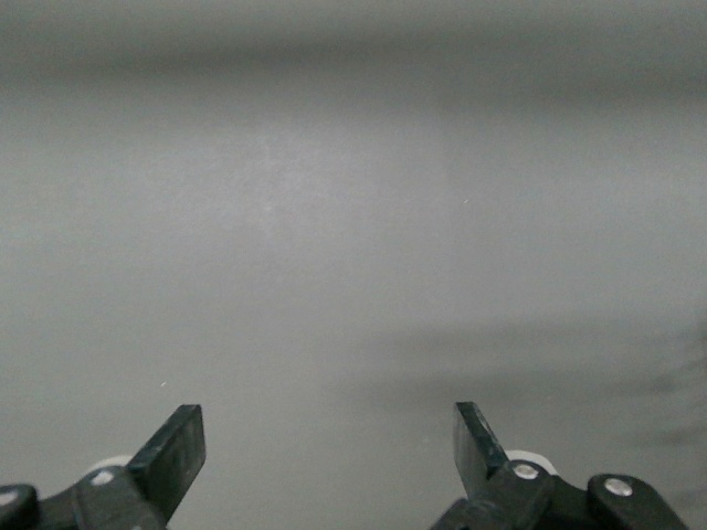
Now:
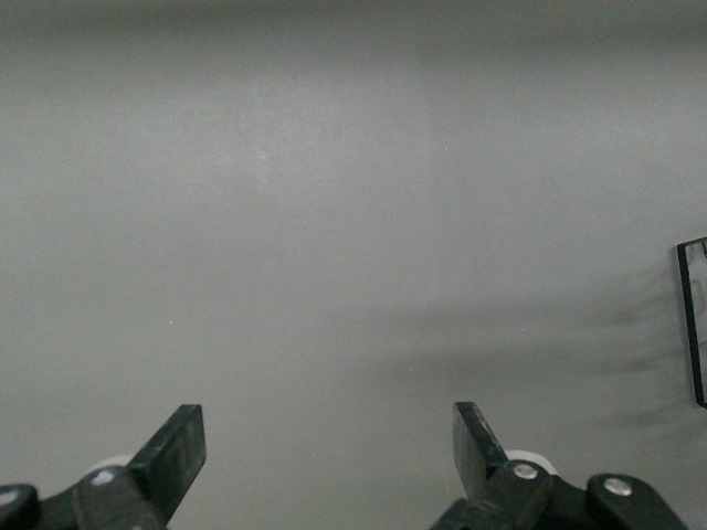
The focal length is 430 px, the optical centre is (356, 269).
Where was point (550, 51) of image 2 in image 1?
[575, 101]
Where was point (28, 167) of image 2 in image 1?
[18, 215]
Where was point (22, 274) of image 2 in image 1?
[4, 329]
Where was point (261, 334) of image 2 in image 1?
[262, 398]
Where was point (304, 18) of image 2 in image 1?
[316, 65]
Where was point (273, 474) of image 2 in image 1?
out of view
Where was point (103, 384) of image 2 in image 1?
[85, 452]
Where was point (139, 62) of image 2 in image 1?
[142, 108]
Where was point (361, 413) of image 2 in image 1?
[371, 489]
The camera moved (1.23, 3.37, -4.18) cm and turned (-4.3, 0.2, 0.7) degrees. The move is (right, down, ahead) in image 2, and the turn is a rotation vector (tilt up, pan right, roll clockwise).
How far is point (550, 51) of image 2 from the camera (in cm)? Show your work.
In image 1: (575, 101)
Lens distortion: small
Corrected for the turn = (575, 101) rotated by (4.3, -0.2, -0.7) degrees = (578, 60)
Parallax in x = 578 - 550 = 28 px
Pixels from centre = 578 - 356 = 222 px
Depth = (focal length × move right - pixels from centre × move ahead) / parallax = (430 × 1.23 - 222 × (-4.18)) / 28 = (528.9 - (-927.96)) / 28 = 1456.86 / 28 = 52.0 cm
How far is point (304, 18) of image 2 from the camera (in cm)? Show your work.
In image 1: (316, 65)
Lens distortion: small
Corrected for the turn = (316, 65) rotated by (4.3, -0.2, -0.7) degrees = (310, 24)
Parallax in x = 310 - 304 = 6 px, too small to triangulate
Depth ≈ 52.2 cm
